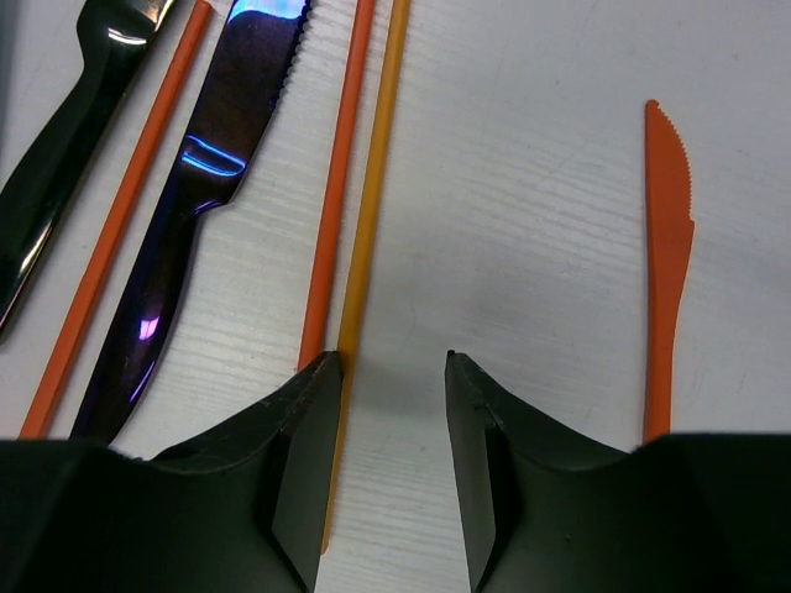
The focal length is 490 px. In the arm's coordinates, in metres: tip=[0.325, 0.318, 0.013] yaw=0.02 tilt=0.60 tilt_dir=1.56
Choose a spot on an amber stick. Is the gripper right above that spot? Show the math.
Amber stick: pixel (367, 235)
Going straight down, the gripper lands at: (391, 352)
Error right in the image ≈ -0.006 m
Error up in the image ≈ 0.038 m
Image right, in the arm's axes = (cos(yaw), sin(yaw)) = (cos(0.02), sin(0.02)) = (1.000, 0.020)
Image up, in the arm's axes = (-sin(yaw), cos(yaw)) = (-0.020, 1.000)
Move = error right × image right + error up × image up = -0.006 × (1.000, 0.020) + 0.038 × (-0.020, 1.000) = (-0.007, 0.038) m
Target = tip + move = (0.325, 0.318) + (-0.007, 0.038) = (0.318, 0.356) m
Length of the move = √((-0.007)² + 0.038²) = 0.039 m
Lined up (within 0.02 m)? 0.039 ≥ 0.02, so no
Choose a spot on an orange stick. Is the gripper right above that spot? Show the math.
Orange stick: pixel (331, 210)
Going straight down, the gripper lands at: (391, 352)
Error right in the image ≈ -0.017 m
Error up in the image ≈ 0.045 m
Image right, in the arm's axes = (cos(yaw), sin(yaw)) = (cos(0.02), sin(0.02)) = (1.000, 0.020)
Image up, in the arm's axes = (-sin(yaw), cos(yaw)) = (-0.020, 1.000)
Move = error right × image right + error up × image up = -0.017 × (1.000, 0.020) + 0.045 × (-0.020, 1.000) = (-0.018, 0.045) m
Target = tip + move = (0.325, 0.318) + (-0.018, 0.045) = (0.307, 0.363) m
Length of the move = √((-0.018)² + 0.045²) = 0.048 m
Lined up (within 0.02 m)? 0.048 ≥ 0.02, so no
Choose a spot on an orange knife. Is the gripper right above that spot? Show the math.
Orange knife: pixel (668, 247)
Going straight down, the gripper lands at: (391, 352)
Error right in the image ≈ 0.086 m
Error up in the image ≈ 0.033 m
Image right, in the arm's axes = (cos(yaw), sin(yaw)) = (cos(0.02), sin(0.02)) = (1.000, 0.020)
Image up, in the arm's axes = (-sin(yaw), cos(yaw)) = (-0.020, 1.000)
Move = error right × image right + error up × image up = 0.086 × (1.000, 0.020) + 0.033 × (-0.020, 1.000) = (0.085, 0.035) m
Target = tip + move = (0.325, 0.318) + (0.085, 0.035) = (0.410, 0.353) m
Length of the move = √(0.085² + 0.035²) = 0.092 m
Lined up (within 0.02 m)? 0.092 ≥ 0.02, so no
